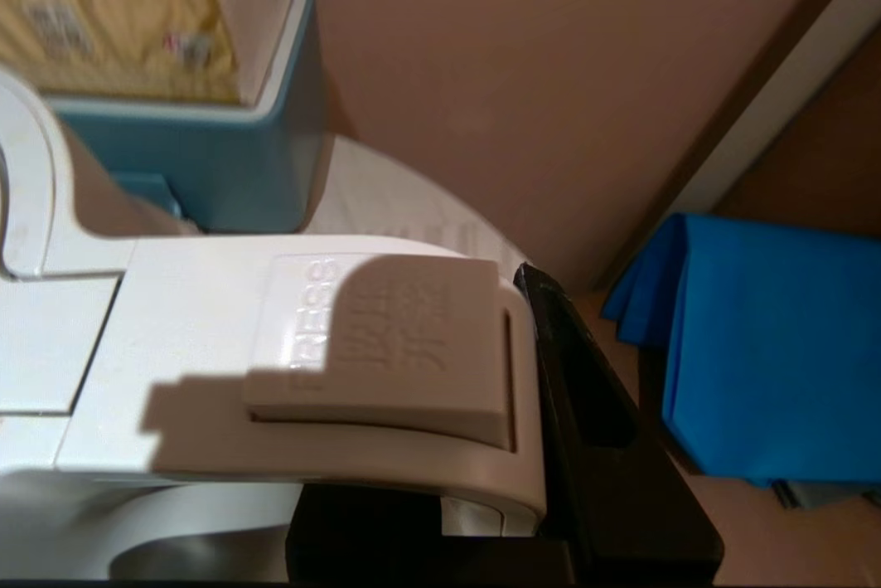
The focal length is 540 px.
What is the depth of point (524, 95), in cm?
43.5
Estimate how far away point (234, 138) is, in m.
0.251
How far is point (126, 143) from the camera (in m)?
0.256
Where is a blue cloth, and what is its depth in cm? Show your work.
Pixel: (791, 349)
Edge pixels: (753, 482), (788, 227)
Apparent span = √((788 − 753)² + (482 − 227)²) = 257 px
Actual span ≈ 25.3 cm
Distance = focal length × actual span ÷ apparent span = 540 × 25.3 ÷ 257 = 53.2 cm
